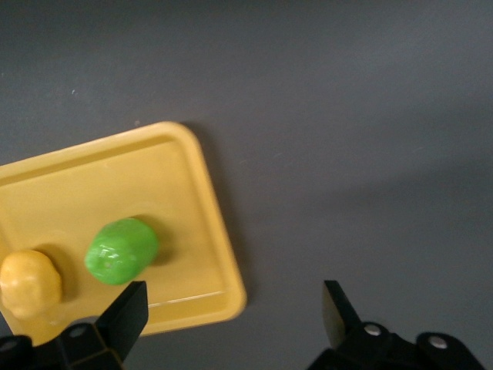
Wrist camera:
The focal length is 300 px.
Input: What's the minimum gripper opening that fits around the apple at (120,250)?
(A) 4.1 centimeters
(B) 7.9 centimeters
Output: (B)
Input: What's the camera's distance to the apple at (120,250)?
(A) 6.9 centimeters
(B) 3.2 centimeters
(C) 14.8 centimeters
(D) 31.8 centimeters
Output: (D)
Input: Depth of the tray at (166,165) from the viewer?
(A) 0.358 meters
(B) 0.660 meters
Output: (A)
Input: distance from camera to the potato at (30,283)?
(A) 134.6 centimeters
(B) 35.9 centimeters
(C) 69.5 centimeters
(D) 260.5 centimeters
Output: (B)
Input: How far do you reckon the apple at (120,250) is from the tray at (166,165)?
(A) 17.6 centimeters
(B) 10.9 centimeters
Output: (B)
